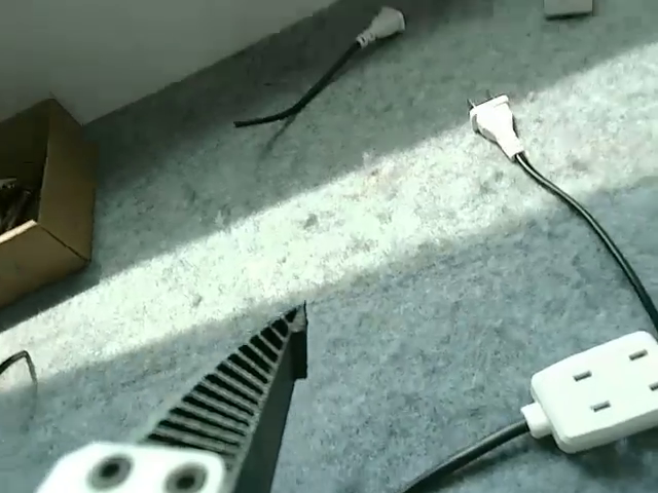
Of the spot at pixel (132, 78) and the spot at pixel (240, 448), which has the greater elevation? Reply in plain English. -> The one that's higher is the spot at pixel (240, 448).
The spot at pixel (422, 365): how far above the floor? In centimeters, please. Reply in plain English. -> The spot at pixel (422, 365) is 0.0 cm above the floor.
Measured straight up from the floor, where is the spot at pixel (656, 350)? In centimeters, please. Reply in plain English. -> Relative to the floor, the height of the spot at pixel (656, 350) is 2.0 cm.
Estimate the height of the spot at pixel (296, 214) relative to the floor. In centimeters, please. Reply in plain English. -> Relative to the floor, the height of the spot at pixel (296, 214) is 0.0 cm.
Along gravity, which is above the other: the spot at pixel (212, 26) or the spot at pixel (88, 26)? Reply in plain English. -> The one that's higher is the spot at pixel (88, 26).
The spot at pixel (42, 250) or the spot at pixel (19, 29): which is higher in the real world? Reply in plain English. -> Of the spot at pixel (42, 250) and the spot at pixel (19, 29), the spot at pixel (19, 29) is higher.
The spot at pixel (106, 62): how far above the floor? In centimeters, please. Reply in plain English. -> The spot at pixel (106, 62) is 4.1 cm above the floor.
